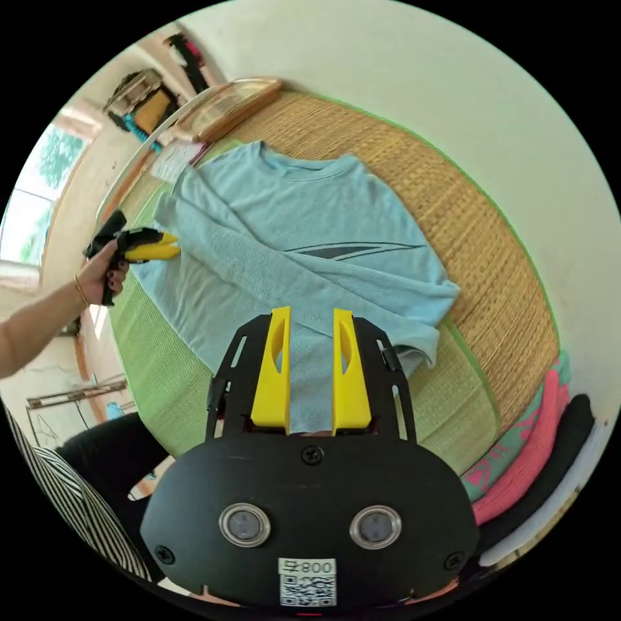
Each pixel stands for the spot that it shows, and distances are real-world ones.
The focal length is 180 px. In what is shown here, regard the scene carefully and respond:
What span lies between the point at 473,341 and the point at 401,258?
222mm

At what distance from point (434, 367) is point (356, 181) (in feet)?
1.274

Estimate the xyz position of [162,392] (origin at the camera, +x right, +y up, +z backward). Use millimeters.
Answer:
(-429, -218, -380)

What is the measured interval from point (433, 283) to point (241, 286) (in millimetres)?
346

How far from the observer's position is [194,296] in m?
0.329

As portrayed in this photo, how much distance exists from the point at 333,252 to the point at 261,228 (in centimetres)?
15.1

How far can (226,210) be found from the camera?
0.339 metres

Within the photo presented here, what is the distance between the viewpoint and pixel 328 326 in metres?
0.296

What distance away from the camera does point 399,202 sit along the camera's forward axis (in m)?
0.280

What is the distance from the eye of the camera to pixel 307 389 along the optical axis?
0.282 meters

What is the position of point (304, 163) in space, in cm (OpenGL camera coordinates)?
(-2.0, 34.3, -32.2)

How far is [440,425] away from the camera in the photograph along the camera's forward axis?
0.277 m

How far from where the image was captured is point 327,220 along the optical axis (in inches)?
12.32

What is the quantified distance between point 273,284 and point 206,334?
0.168 metres

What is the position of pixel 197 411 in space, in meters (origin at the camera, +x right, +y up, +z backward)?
(-0.293, -0.241, -0.367)

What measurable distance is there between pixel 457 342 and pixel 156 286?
0.676 metres

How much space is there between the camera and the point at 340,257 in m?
0.306

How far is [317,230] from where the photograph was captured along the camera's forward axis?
1.030 ft
